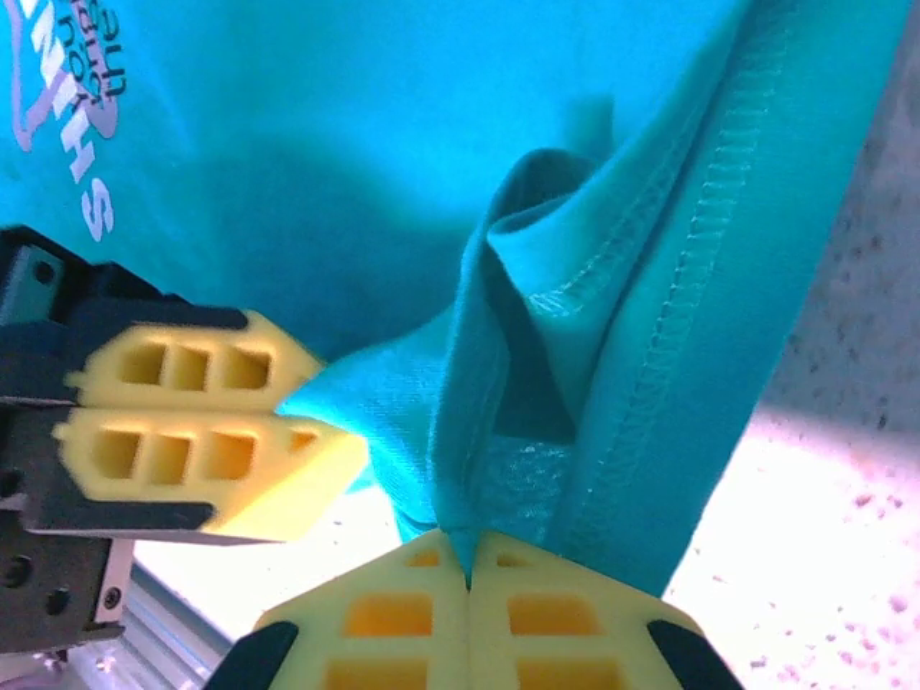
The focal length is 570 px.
- Please report the distance between the fingertips and the teal fabric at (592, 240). I need it in cm.
- approximately 5.7 cm
